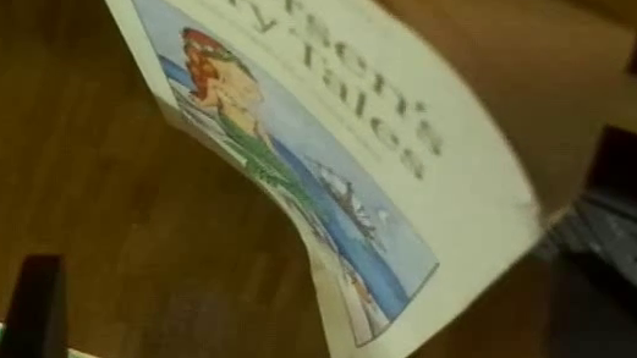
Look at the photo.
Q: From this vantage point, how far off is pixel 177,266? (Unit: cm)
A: Approximately 35.9 cm
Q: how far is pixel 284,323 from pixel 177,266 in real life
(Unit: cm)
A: Approximately 4.8 cm
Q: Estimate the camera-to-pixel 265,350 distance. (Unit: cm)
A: Approximately 34.8 cm
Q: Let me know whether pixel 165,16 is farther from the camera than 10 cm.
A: Yes
